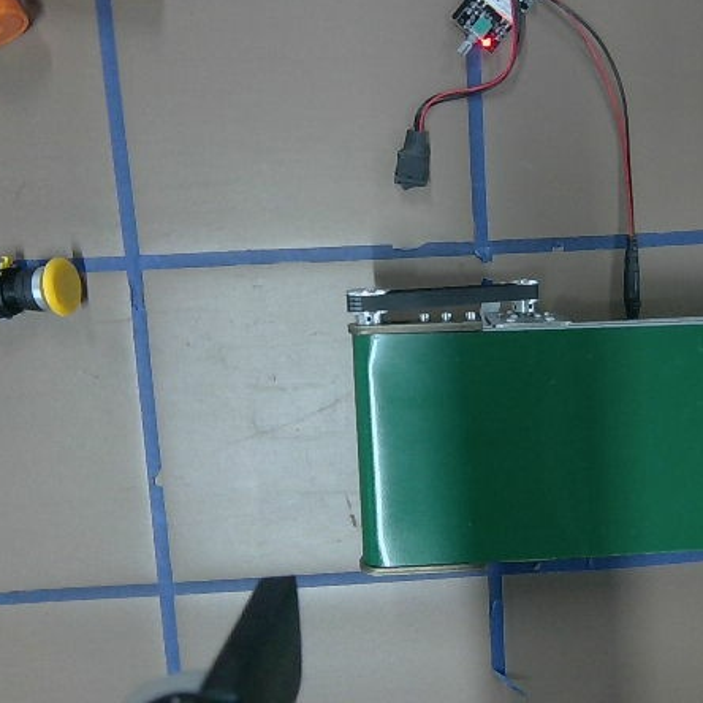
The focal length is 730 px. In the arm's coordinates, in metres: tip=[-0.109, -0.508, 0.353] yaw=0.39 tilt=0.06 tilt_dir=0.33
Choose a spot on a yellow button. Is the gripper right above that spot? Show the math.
Yellow button: pixel (60, 282)
Going straight down, the gripper lands at: (454, 365)
Offset right in the image ≈ -0.251 m
Offset up in the image ≈ 0.054 m
Image right, in the arm's axes = (cos(yaw), sin(yaw)) = (cos(0.39), sin(0.39)) = (0.925, 0.380)
Image up, in the arm's axes = (-sin(yaw), cos(yaw)) = (-0.380, 0.925)
Move = offset right · image right + offset up · image up = -0.251 · (0.925, 0.380) + 0.054 · (-0.380, 0.925) = (-0.253, -0.045) m
New position = tip + move = (-0.109, -0.508) + (-0.253, -0.045) = (-0.362, -0.553) m
Length of the move = √((-0.253)² + (-0.045)²) = 0.257 m
Lined up (within 0.02 m)? 0.257 ≥ 0.02, so no
